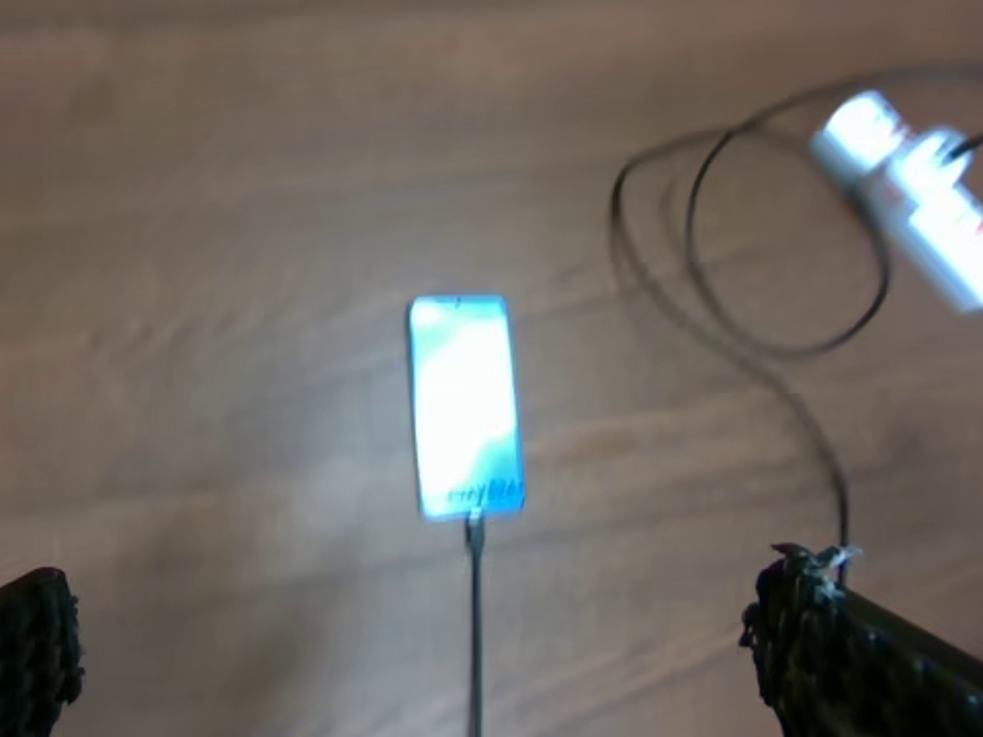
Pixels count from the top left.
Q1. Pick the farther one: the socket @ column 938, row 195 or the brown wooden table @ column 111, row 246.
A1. The socket

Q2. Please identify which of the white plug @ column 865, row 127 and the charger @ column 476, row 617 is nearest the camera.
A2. The charger

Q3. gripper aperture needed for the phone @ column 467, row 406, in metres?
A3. About 0.077 metres

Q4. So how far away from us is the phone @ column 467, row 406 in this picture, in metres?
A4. About 0.486 metres

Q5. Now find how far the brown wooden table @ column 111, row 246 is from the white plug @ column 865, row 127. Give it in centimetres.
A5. About 62.3 centimetres

